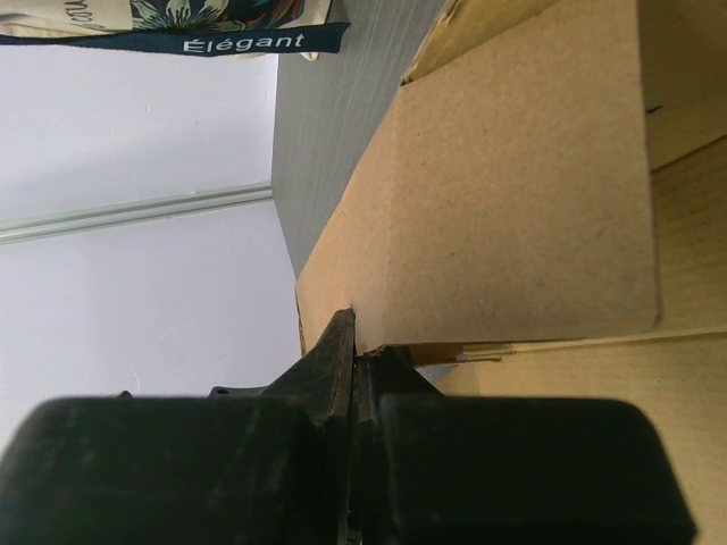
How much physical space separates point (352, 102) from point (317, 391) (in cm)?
30.7

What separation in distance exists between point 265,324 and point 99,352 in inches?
10.73

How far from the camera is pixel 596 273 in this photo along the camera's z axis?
0.074 metres

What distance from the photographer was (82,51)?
1.651ft

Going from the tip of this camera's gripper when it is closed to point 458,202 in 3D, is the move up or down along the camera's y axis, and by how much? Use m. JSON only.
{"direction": "up", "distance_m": 0.034}

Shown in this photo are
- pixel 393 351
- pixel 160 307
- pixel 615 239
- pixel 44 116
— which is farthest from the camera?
pixel 160 307

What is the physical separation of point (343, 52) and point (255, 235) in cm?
55.5

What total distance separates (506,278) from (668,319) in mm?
82

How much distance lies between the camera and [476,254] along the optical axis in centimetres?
9.6

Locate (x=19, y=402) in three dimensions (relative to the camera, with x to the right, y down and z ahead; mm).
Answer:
(-536, 203, 683)

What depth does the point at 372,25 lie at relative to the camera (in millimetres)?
286

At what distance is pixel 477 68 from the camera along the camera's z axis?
0.335 feet

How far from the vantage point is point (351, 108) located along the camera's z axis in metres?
0.353

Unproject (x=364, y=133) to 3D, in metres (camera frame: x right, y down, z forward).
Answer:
(-0.001, -0.105, 0.338)

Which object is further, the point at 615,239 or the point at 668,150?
the point at 668,150

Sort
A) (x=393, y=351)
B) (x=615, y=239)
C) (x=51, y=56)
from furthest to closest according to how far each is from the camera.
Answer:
(x=51, y=56), (x=393, y=351), (x=615, y=239)

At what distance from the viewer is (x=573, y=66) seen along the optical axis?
3.32 inches

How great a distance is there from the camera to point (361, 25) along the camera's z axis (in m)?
0.301

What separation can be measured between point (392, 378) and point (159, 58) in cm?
59.0

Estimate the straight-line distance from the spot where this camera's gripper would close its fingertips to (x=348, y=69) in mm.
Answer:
261

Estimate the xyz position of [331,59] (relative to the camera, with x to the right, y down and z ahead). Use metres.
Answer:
(-0.029, -0.179, 0.374)

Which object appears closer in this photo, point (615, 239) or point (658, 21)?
point (615, 239)

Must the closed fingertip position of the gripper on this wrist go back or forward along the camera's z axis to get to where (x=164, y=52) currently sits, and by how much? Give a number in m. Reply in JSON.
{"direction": "forward", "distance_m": 0.146}

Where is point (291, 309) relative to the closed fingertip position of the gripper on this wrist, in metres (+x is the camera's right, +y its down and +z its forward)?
(-0.133, 0.051, 0.670)

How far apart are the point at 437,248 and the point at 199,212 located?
2.681 ft

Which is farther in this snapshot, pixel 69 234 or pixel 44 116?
pixel 69 234

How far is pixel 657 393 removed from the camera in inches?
5.71
